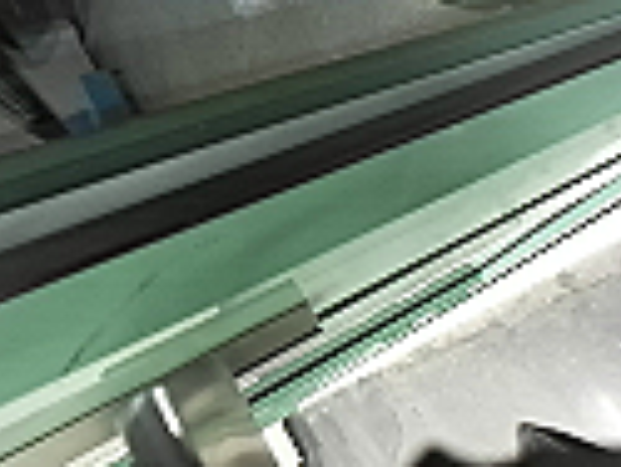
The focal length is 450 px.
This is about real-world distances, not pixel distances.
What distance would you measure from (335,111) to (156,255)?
7.1cm

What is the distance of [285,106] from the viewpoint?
0.14m

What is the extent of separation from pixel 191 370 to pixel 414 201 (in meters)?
0.11

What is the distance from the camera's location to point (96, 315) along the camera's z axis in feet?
0.45

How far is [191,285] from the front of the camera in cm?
14.9

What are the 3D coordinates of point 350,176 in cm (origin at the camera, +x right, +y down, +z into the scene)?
(1.2, -1.8, 14.2)

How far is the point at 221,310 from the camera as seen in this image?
0.16m

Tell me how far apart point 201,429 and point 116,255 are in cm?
8.2

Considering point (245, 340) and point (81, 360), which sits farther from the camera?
point (245, 340)

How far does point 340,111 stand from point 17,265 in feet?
0.34

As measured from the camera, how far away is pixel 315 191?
14.3cm

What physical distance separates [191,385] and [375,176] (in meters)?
0.11

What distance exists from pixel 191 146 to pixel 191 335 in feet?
0.23

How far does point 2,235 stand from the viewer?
0.405ft

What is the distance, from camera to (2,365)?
0.418 feet

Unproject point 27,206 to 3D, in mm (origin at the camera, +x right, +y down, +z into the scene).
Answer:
(-80, -8, 127)

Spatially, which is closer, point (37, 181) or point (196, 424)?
point (37, 181)

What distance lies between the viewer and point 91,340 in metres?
0.14

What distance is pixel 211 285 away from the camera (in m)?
0.15

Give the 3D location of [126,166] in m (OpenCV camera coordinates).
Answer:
(-0.056, -0.021, 0.137)

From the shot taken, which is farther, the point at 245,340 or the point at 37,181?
the point at 245,340
